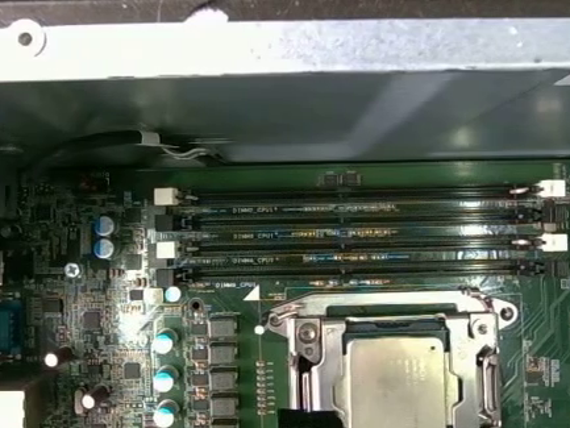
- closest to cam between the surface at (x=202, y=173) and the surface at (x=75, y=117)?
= surface at (x=75, y=117)
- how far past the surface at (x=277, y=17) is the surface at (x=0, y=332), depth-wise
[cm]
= 13.3
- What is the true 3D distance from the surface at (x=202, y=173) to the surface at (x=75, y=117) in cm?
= 7.7
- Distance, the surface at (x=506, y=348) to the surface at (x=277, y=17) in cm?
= 19.2
